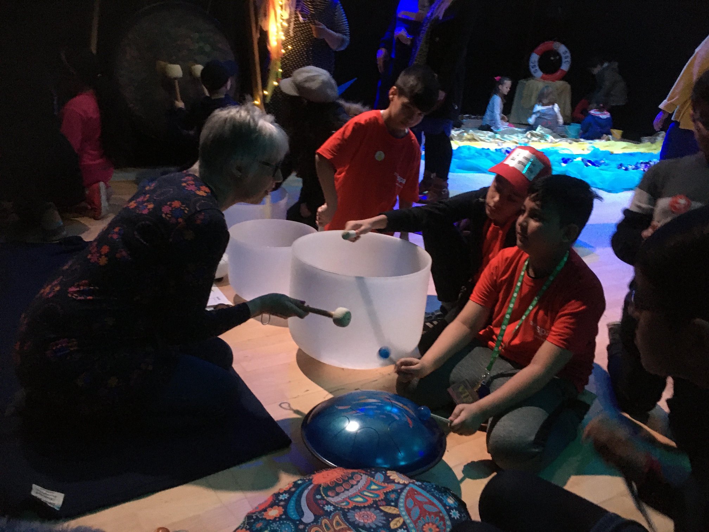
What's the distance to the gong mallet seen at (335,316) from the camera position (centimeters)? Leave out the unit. 212.0
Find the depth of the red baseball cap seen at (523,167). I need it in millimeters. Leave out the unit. 2233
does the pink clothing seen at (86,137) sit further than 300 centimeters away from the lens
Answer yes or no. yes
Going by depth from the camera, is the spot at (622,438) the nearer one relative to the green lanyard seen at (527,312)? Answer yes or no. yes
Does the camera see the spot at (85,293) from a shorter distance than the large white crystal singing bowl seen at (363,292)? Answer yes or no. yes
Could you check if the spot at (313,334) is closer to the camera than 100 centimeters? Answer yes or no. no
